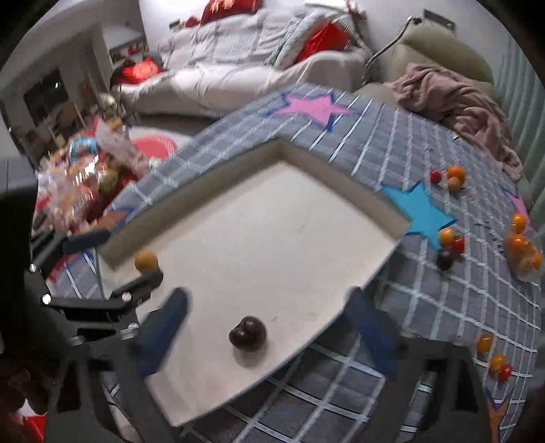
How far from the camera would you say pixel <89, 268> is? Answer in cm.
It's 20.7cm away.
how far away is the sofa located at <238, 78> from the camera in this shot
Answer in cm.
Approximately 96.1cm.
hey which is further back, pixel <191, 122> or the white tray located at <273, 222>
Pixel <191, 122>, I'd say.
